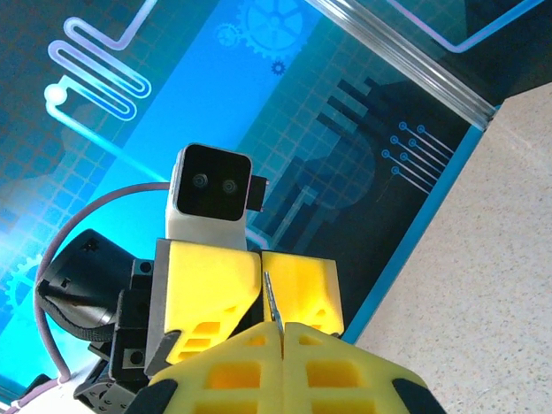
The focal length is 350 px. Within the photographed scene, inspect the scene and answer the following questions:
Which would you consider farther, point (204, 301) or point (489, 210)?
point (489, 210)

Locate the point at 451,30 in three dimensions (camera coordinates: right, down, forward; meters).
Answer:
(0.326, -0.328, 0.639)

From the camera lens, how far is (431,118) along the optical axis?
2.551 feet

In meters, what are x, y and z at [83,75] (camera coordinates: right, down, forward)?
(-0.376, -0.257, 0.677)

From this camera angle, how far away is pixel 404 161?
0.773 metres

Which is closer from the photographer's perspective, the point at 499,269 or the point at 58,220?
the point at 499,269

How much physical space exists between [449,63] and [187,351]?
79.2cm

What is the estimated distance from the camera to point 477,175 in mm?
642

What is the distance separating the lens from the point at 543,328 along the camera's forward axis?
0.368 metres

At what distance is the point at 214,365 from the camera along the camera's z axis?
0.231 ft

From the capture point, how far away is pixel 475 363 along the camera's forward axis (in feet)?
1.365

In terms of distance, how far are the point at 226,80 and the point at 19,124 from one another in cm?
40.9

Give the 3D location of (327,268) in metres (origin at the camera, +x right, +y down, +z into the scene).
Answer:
(0.021, 0.025, 0.138)

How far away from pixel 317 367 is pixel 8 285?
2.643 feet

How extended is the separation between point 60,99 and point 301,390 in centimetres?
78.2

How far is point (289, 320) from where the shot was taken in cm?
14.1

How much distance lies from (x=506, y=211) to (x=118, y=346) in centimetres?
55.8

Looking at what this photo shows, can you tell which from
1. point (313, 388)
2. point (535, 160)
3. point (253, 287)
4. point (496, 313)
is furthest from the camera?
point (535, 160)

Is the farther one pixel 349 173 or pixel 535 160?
pixel 349 173

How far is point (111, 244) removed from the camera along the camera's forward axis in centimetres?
25.2

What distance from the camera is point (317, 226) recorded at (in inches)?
29.65

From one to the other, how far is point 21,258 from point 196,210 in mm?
673

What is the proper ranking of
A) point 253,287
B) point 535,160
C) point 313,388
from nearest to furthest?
point 313,388
point 253,287
point 535,160
